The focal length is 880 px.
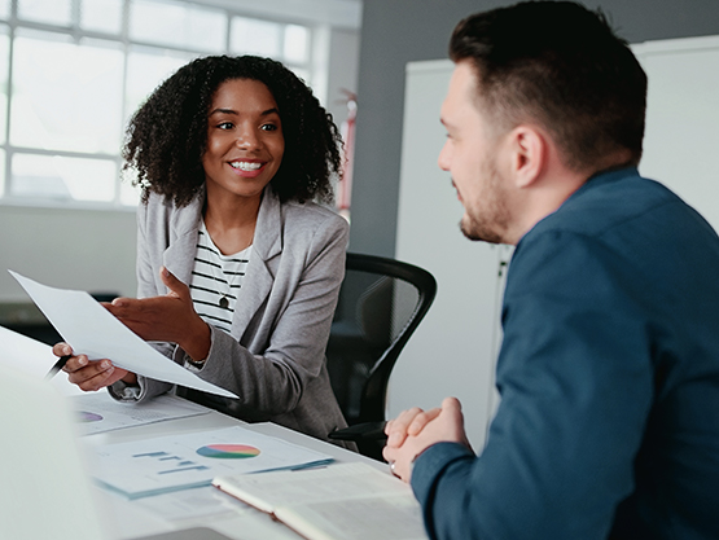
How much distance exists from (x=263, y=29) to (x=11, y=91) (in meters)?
2.61

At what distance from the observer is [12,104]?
7613 millimetres

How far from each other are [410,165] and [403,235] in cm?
35

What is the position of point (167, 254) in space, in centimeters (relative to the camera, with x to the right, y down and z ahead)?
(-44, -4, 201)

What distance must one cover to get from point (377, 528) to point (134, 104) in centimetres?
785

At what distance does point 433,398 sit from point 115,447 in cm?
293

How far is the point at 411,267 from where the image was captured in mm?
2141

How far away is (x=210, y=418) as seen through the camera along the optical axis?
5.11ft

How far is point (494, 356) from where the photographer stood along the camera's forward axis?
12.8ft

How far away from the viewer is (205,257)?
202 cm

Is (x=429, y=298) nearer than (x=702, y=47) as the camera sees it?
Yes

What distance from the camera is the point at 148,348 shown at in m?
1.35

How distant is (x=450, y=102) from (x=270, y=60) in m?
1.19

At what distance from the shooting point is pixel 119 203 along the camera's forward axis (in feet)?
27.3

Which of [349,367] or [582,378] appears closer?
[582,378]

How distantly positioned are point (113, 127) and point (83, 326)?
23.5ft

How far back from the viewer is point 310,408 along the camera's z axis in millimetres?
1878

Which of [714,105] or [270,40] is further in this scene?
[270,40]

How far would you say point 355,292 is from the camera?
7.34ft

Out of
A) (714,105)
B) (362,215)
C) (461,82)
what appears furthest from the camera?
(362,215)

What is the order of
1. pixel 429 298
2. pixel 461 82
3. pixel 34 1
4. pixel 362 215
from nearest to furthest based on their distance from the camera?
1. pixel 461 82
2. pixel 429 298
3. pixel 362 215
4. pixel 34 1

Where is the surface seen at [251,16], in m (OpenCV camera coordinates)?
(-1.08, -2.54, 8.84)

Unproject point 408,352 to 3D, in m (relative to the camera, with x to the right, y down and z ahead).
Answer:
(0.24, 0.40, 4.24)
